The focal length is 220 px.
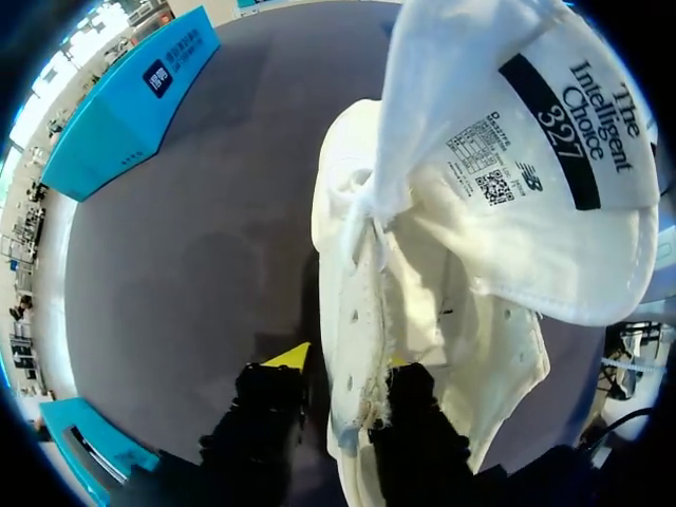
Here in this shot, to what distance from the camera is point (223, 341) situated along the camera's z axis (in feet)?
0.51

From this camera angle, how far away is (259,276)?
166 mm

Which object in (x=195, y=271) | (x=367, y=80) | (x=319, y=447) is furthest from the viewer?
(x=367, y=80)

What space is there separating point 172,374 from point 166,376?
0.01 m

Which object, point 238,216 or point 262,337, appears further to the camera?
point 238,216

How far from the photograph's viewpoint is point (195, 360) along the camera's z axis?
15.3 cm

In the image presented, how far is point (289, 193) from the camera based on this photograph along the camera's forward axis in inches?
7.01

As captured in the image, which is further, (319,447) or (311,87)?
(311,87)

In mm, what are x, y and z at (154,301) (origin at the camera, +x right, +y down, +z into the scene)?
(-180, 43, 165)

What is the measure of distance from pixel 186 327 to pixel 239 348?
2.25 inches

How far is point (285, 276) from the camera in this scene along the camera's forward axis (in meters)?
0.17

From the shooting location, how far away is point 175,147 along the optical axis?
0.20 m

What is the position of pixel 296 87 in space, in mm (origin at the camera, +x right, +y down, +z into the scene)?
(-48, -208, 209)

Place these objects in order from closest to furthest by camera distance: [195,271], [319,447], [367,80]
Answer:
[319,447] → [195,271] → [367,80]

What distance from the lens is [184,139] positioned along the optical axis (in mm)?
204

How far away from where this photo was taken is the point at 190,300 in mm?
164

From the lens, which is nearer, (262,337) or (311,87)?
(262,337)

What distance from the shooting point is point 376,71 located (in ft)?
0.69

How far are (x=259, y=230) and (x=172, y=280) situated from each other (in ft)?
0.33

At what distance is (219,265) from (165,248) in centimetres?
7.5

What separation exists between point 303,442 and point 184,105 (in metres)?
0.45

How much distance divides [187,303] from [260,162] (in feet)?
0.48

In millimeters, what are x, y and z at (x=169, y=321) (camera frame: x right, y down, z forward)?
(-156, 59, 161)
